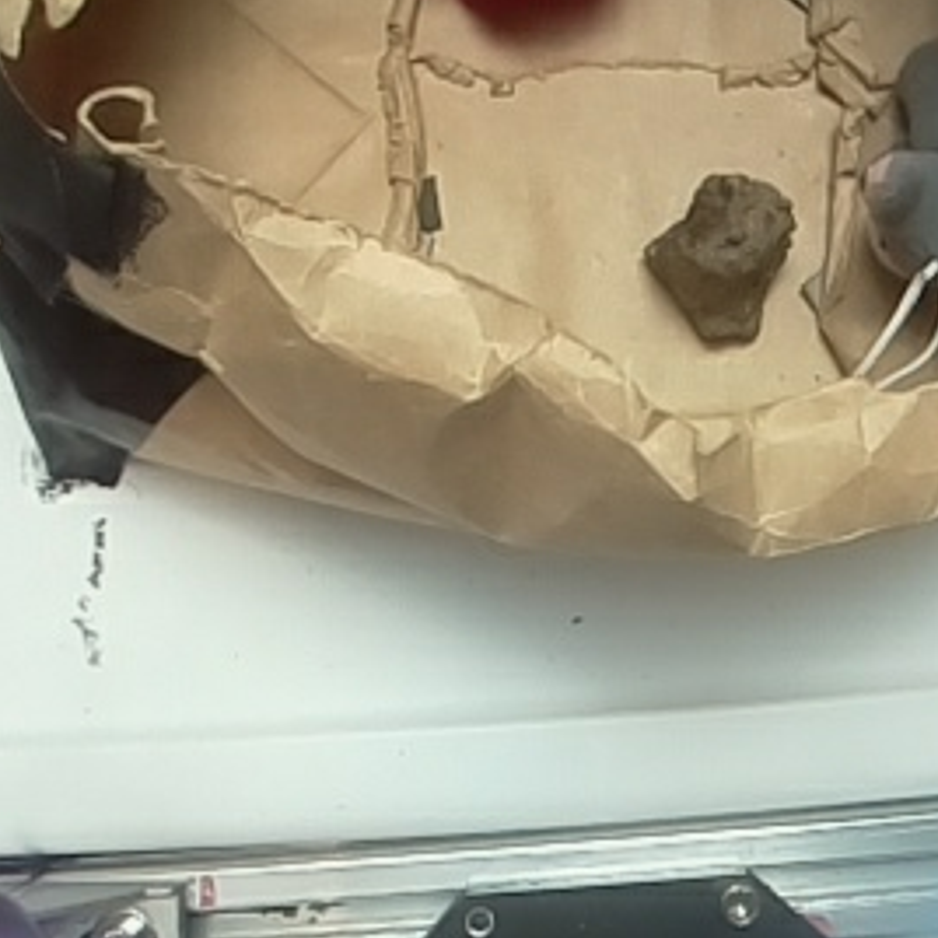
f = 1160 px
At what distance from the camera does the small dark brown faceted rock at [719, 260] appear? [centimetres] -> The small dark brown faceted rock at [719, 260] sits about 26.5 centimetres away.
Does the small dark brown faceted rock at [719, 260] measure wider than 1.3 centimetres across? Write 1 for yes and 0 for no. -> 1
